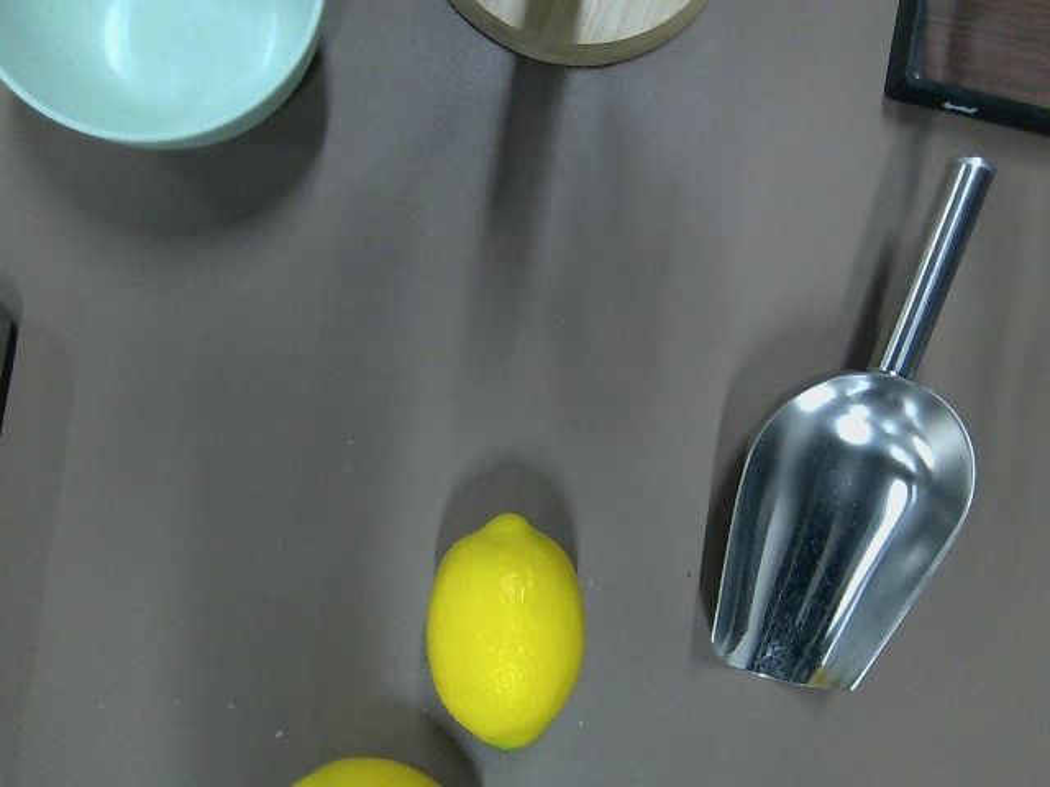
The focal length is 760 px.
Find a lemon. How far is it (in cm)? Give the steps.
Pixel: (504, 615)
Edge pixels: (505, 514), (505, 750)
Size in the image = 750 - 514 = 236 px
True size ~ 9.1 cm
Depth = focal length * true size / size in the image = 760 * 9.1 / 236 = 29.3 cm
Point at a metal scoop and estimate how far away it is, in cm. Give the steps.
Pixel: (855, 495)
Edge pixels: (817, 386), (974, 487)
Size in the image = sqrt((974 - 817)**2 + (487 - 386)**2) = 187 px
True size ~ 7.9 cm
Depth = focal length * true size / size in the image = 760 * 7.9 / 187 = 32.1 cm
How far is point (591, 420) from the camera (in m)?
0.350
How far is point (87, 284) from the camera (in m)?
0.334
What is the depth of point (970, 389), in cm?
36.4
